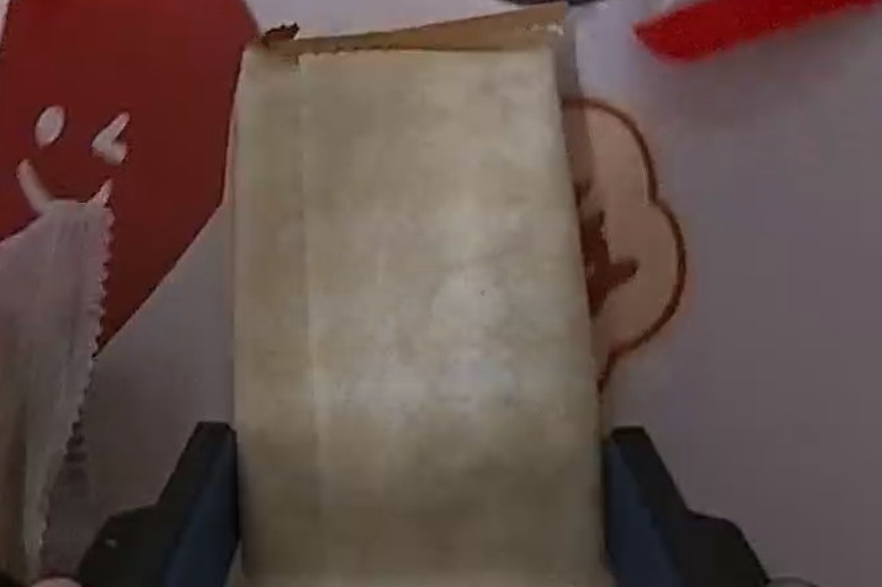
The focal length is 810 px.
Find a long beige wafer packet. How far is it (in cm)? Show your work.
Location: (417, 380)
Edges: (239, 442), (598, 398)
Size in pixels = sqrt((598 - 239)^2 + (442 - 398)^2) = 362 px
Physical size ≈ 5.2 cm
Distance = focal length * physical size / size in pixels = 810 * 5.2 / 362 = 11.6 cm
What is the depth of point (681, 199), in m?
0.136
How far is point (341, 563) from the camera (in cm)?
10.6
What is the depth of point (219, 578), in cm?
9.7
